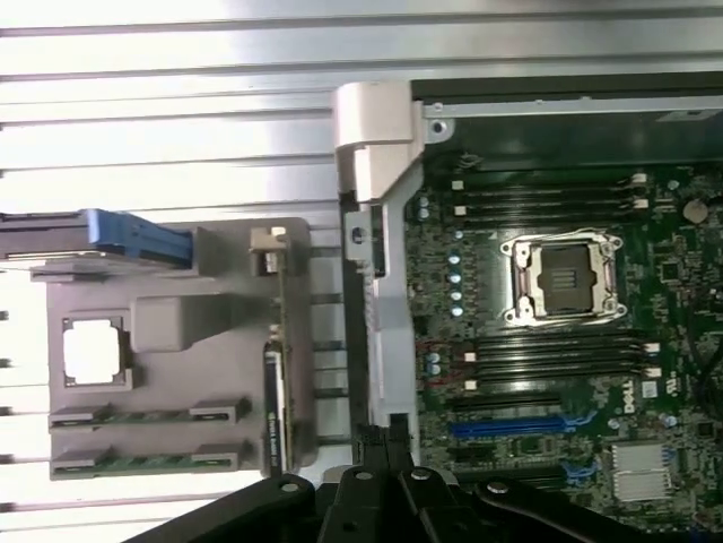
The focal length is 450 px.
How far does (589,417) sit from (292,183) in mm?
306

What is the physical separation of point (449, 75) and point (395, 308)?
26.0cm

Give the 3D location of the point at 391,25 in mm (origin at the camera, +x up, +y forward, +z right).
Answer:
(219, 385, 27)

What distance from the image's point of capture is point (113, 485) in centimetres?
36.6

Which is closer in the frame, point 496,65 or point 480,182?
point 480,182

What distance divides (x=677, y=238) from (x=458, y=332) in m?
0.201

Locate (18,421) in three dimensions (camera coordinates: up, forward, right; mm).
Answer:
(-121, 368, -286)

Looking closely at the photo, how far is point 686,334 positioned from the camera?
1.190 feet

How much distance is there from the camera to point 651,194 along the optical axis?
1.206 feet

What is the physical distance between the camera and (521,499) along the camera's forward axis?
97 millimetres

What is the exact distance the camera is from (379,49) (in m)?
0.384

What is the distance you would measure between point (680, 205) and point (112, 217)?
0.419 meters

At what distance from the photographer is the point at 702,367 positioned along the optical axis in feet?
1.176

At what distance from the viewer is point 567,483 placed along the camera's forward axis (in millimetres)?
360

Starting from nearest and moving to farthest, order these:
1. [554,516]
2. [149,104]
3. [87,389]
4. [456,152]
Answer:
[554,516]
[456,152]
[87,389]
[149,104]

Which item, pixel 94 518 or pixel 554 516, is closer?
pixel 554 516

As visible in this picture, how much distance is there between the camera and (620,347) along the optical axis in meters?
0.361
